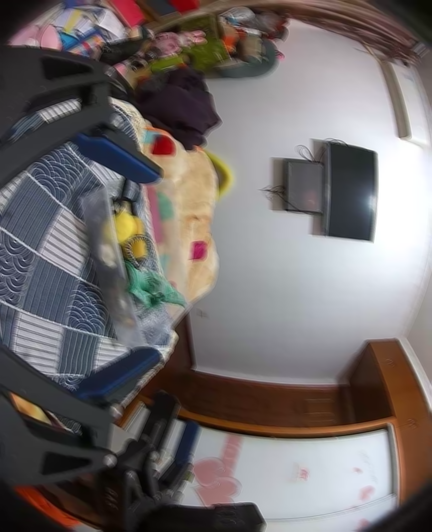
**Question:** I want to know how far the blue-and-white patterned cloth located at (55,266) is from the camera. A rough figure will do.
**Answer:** 0.2 m

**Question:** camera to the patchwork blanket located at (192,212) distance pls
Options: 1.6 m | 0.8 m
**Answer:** 0.8 m

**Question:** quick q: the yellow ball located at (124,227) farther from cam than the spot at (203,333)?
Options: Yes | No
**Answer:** No

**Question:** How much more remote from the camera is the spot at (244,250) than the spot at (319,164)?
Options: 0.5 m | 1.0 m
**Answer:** 0.5 m

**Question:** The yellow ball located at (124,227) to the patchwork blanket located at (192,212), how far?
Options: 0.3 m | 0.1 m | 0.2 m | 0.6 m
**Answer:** 0.6 m

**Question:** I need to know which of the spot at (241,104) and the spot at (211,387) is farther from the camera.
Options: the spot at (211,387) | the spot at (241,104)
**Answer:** the spot at (211,387)

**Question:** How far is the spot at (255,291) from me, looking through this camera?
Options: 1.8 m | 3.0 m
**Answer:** 1.8 m

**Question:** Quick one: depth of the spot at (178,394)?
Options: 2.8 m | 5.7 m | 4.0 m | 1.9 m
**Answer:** 1.9 m

